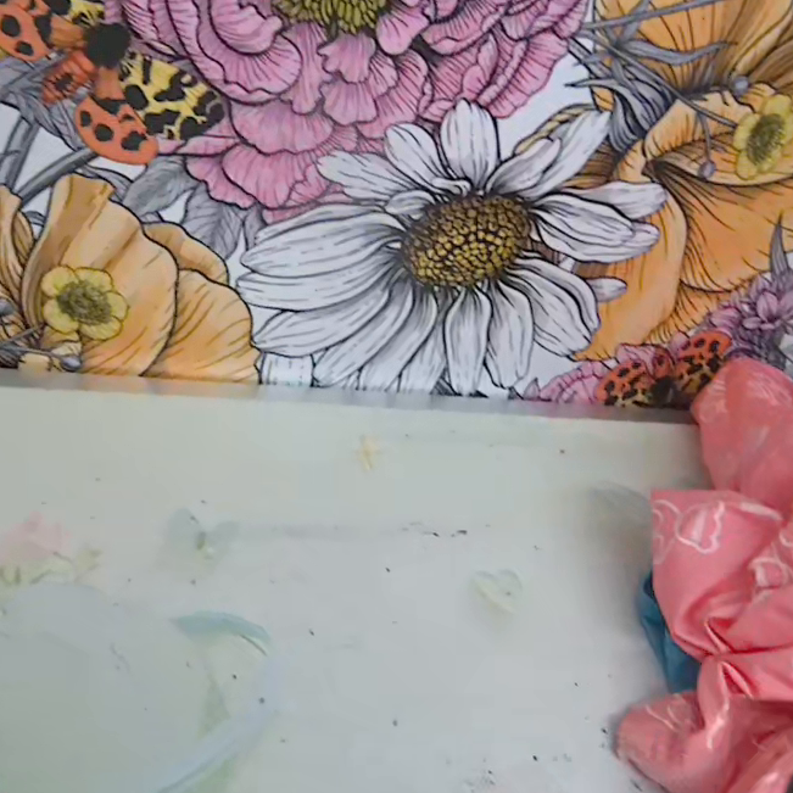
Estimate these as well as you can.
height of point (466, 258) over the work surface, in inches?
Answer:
About 4.4 inches.
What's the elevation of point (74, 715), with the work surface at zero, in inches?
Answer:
About 0.0 inches.
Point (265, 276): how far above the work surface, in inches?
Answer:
About 3.0 inches.
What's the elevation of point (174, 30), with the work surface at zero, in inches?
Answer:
About 9.1 inches.
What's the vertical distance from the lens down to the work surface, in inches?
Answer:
About 15.1 inches.
